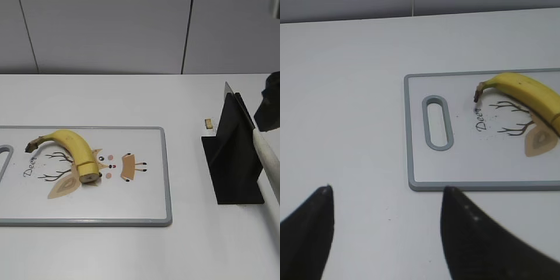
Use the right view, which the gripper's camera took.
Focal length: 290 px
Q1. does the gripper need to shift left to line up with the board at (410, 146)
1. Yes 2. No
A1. 2

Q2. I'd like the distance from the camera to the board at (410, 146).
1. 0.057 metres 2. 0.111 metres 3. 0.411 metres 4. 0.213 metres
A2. 3

